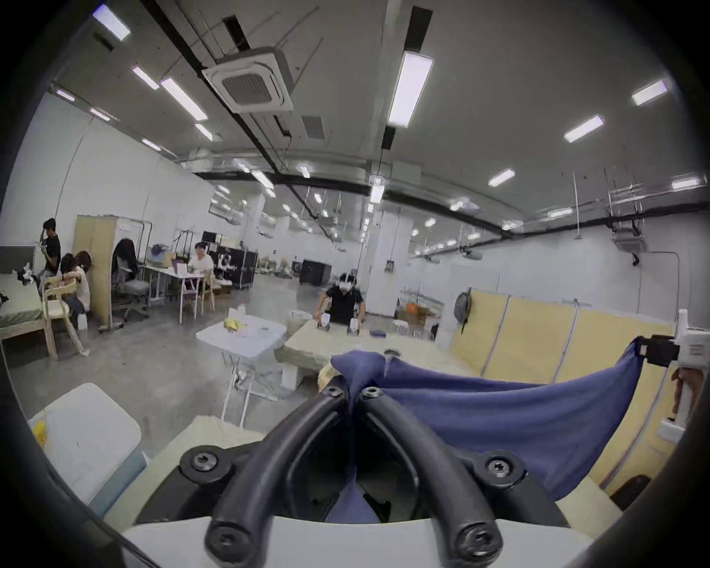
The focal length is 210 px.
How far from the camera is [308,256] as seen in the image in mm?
8360

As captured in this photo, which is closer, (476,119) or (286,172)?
(476,119)

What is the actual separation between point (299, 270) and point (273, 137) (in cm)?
525.4

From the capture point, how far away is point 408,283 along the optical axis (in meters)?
7.999

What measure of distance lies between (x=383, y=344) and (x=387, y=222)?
495.8 centimetres

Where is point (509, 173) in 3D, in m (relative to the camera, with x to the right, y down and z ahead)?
(4.602, -3.328, 4.605)

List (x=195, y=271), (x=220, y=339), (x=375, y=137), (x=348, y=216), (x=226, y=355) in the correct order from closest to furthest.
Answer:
(x=220, y=339) < (x=226, y=355) < (x=195, y=271) < (x=375, y=137) < (x=348, y=216)

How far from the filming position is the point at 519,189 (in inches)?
204.04

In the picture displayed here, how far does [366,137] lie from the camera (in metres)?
5.164

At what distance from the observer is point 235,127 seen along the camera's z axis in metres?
4.662

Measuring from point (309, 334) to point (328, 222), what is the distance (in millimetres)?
6733

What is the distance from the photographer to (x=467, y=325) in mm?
2789

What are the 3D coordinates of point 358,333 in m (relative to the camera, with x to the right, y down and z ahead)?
(0.042, 0.610, 2.628)

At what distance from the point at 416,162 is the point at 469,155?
1.816 metres

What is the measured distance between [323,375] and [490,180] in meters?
7.533

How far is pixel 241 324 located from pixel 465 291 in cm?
327.0

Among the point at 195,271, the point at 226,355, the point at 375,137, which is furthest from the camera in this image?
the point at 375,137

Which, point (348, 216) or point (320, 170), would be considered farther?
point (348, 216)

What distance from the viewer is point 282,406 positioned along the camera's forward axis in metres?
1.576

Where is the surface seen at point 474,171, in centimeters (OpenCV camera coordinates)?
(380.5, -363.5, 538.4)

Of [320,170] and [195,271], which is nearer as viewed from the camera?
[195,271]

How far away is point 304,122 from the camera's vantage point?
480.7 centimetres

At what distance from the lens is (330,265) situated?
8.337 meters
